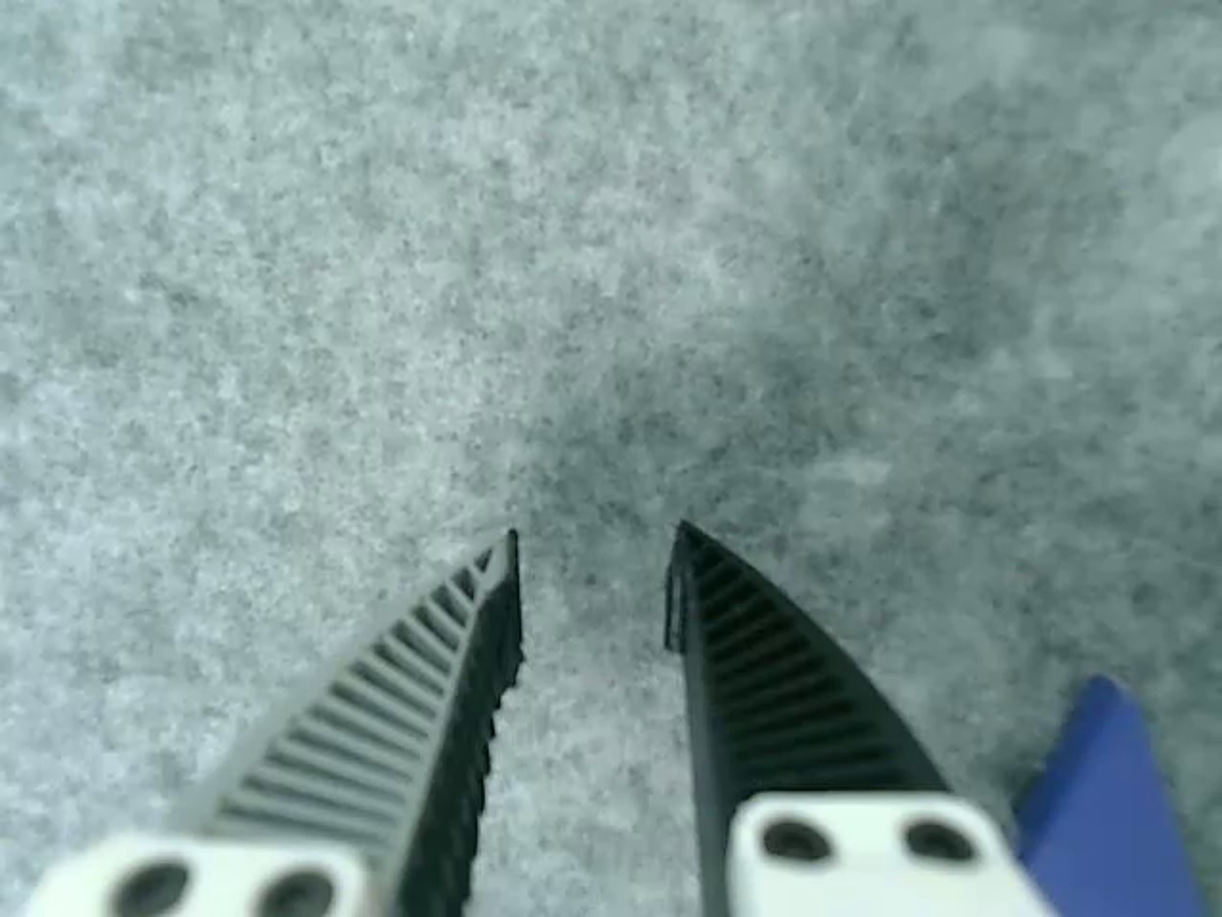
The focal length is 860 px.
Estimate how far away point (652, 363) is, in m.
0.123
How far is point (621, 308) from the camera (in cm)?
12.2
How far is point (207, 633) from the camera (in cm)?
13.7
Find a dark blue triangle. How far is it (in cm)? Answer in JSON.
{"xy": [1108, 805], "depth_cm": 11.7}
